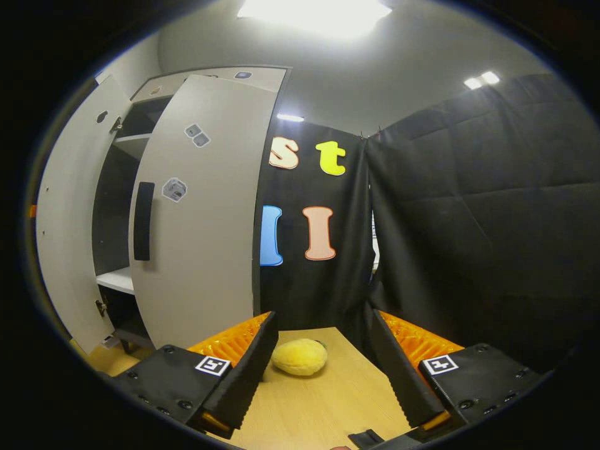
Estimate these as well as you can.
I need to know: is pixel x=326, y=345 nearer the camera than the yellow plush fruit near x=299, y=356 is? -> nope
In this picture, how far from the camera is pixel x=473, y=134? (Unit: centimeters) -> around 47.0 cm
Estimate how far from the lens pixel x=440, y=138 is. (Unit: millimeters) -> around 628 mm
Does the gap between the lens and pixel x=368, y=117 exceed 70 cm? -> yep
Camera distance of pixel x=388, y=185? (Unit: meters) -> around 0.933 m
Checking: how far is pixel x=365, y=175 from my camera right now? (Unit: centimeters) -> around 110.4 cm
